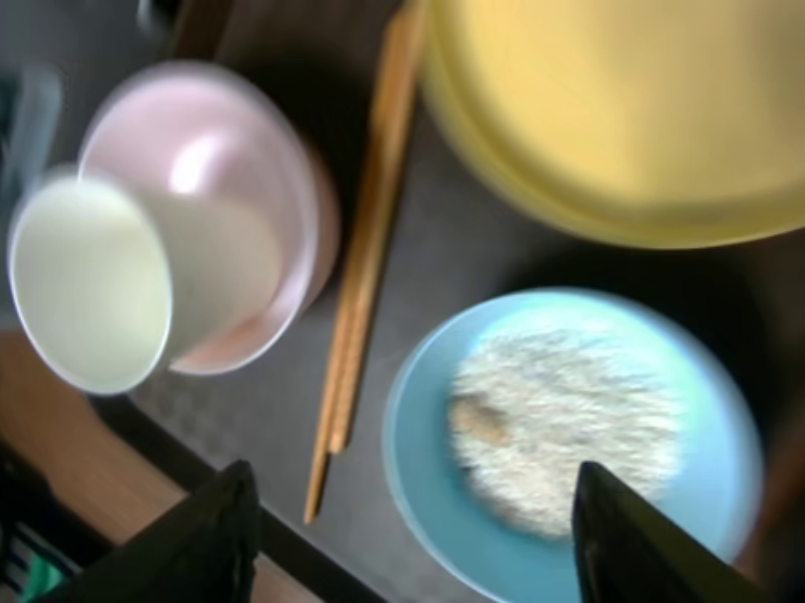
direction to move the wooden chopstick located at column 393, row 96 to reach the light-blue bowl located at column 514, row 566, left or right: right
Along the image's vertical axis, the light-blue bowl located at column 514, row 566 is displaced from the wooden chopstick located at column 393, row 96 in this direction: down.
